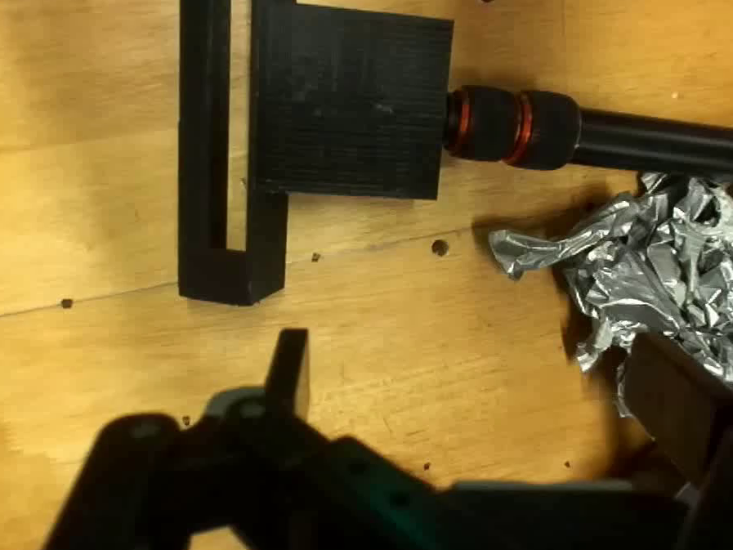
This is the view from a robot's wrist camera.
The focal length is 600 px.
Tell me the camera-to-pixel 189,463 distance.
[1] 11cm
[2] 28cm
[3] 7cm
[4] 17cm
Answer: [1]
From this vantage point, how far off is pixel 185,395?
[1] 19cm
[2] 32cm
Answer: [2]
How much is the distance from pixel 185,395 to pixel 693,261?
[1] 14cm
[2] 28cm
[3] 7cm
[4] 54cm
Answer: [2]
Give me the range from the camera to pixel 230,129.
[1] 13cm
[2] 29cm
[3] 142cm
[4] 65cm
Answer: [2]
